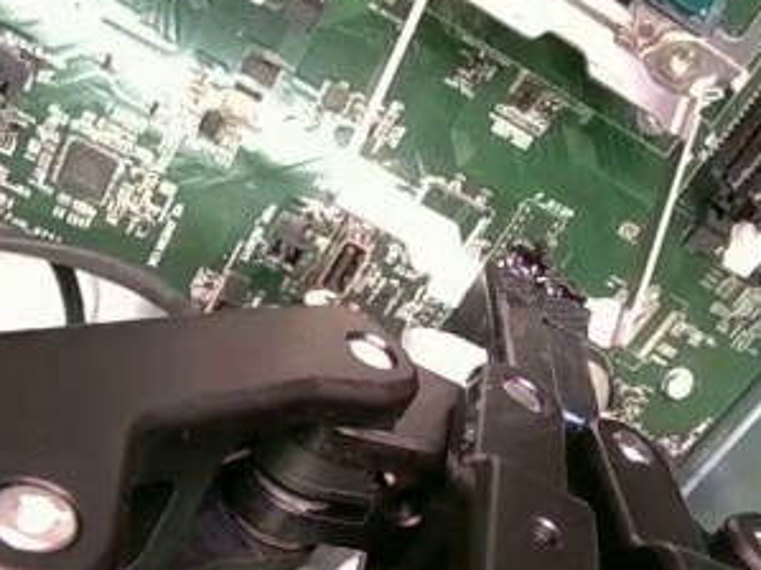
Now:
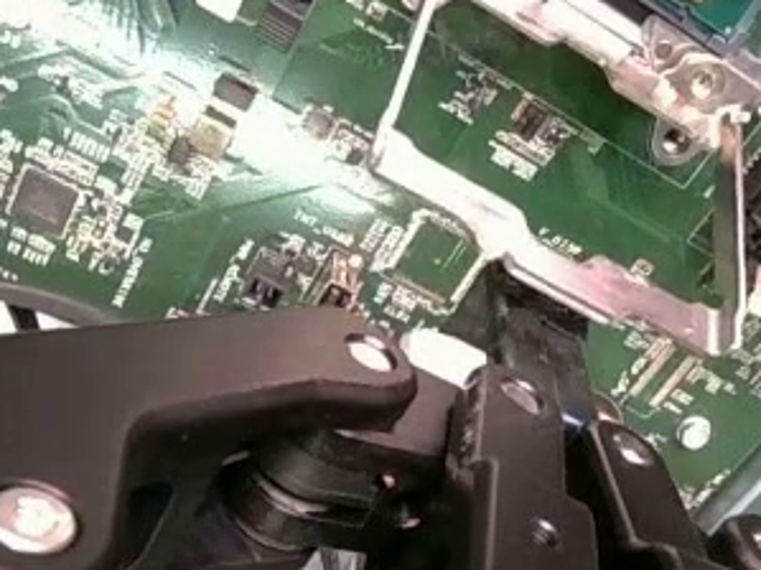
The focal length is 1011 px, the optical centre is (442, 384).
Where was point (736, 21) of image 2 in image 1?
[711, 4]
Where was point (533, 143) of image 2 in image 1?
[529, 115]
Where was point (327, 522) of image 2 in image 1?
on the gripper
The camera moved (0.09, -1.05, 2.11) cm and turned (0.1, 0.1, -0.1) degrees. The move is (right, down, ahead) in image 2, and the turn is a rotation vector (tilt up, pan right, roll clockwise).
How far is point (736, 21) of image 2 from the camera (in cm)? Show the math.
In image 1: (711, 4)
Lens distortion: small
With the camera's turn undone = (711, 4) rotated by (-0.1, -0.1, 0.1) degrees = (710, 7)
Disparity in x = 710 − 736 = -26 px
Pixels from centre = 710 − 442 = 268 px
Depth = (focal length × move right − pixels from centre × move ahead) ÷ disparity = (1011 × 0.09 − 268 × 2.11) ÷ (-26) = (90.99 − 565.48) ÷ (-26) = -474.49 ÷ (-26) = 18.2 cm
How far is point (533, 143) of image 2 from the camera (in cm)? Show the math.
In image 1: (529, 115)
Lens distortion: small
With the camera's turn undone = (529, 115) rotated by (-0.1, -0.1, 0.1) degrees = (528, 117)
Disparity in y = 117 − 143 = -26 px
Pixels from centre = 117 − 384 = -267 px
Depth = (focal length × move down − pixels from centre × move ahead) ÷ disparity = (1011 × (-1.05) − (-267) × 2.11) ÷ (-26) = (-1061.55 − (-563.37)) ÷ (-26) = -498.18 ÷ (-26) = 19.2 cm
